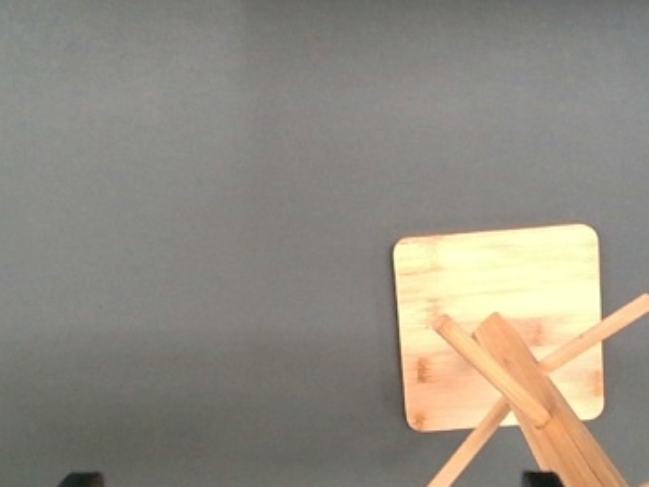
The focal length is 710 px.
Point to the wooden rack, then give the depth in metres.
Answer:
(496, 327), 0.529 metres

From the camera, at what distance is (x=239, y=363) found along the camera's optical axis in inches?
23.24

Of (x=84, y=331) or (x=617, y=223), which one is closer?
(x=617, y=223)

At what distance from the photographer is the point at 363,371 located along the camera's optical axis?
0.58 m

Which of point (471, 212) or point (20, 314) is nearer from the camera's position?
point (471, 212)

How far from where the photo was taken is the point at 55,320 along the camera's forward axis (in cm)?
59.7

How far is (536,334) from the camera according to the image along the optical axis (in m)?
0.56

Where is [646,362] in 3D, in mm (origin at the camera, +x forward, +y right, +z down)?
(566, 263, 97)

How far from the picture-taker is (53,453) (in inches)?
24.08

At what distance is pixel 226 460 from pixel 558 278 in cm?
31.5

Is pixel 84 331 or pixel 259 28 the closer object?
pixel 259 28

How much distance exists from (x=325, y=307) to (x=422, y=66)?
0.21 meters

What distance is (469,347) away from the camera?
322 mm

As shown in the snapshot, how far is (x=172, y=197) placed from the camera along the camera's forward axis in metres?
0.58

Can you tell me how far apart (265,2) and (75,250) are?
25.4cm

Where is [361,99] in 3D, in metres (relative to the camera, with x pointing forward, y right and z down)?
(0.557, 0.030, -0.113)

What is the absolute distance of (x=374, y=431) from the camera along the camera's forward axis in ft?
1.93

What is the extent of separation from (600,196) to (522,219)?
64 millimetres
